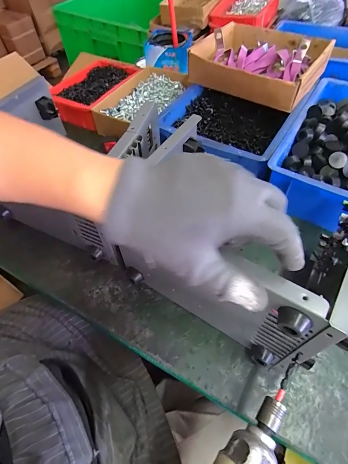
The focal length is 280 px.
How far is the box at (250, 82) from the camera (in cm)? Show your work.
Edge pixels: (189, 50), (323, 73)
Real size ≈ 25.7 cm
Size in the image = √((323 − 189)² + (73 − 50)²) = 136 px
Distance = focal length × real size ÷ size in the image = 280 × 25.7 ÷ 136 = 52.9 cm
